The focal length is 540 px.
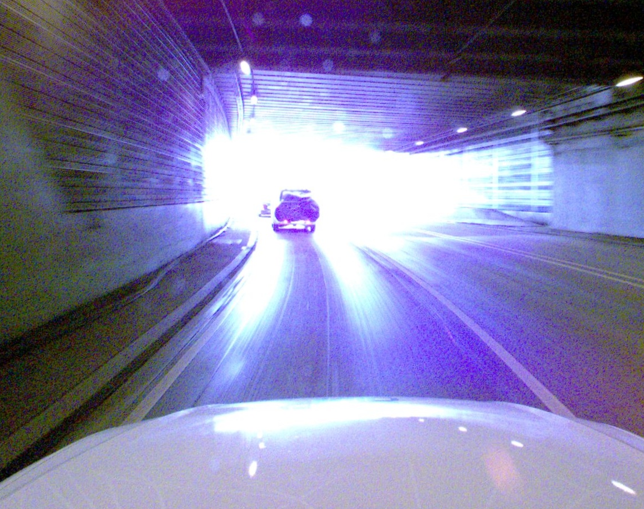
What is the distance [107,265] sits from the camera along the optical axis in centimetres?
805

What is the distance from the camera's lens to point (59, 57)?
636cm

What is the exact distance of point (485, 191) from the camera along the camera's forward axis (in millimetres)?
30411

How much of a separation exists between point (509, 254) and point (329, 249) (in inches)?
192

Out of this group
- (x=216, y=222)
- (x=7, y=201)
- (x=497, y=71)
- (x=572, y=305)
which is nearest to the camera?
(x=7, y=201)

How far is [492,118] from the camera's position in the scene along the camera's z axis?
81.4 feet

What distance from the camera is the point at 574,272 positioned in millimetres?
9876

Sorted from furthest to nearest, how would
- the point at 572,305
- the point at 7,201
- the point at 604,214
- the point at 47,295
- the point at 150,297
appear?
the point at 604,214
the point at 150,297
the point at 572,305
the point at 47,295
the point at 7,201

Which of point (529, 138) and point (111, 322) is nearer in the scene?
point (111, 322)

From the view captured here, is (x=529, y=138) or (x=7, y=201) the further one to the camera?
(x=529, y=138)

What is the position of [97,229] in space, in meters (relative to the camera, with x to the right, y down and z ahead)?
(-3.07, -0.37, 7.61)

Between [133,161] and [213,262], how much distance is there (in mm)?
3318

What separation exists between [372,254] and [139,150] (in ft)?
21.0

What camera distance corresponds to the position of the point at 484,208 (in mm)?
30625

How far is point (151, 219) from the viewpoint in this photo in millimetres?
10297

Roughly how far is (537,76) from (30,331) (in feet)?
47.2

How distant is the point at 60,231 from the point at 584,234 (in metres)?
16.4

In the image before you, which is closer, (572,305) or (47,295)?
(47,295)

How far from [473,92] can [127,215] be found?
14.4 m

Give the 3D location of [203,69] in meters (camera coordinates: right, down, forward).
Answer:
(-3.13, -4.89, 14.14)

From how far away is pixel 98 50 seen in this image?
740 cm

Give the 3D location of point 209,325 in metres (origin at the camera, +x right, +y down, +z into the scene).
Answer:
(-1.31, 0.80, 6.63)

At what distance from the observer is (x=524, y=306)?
6988mm
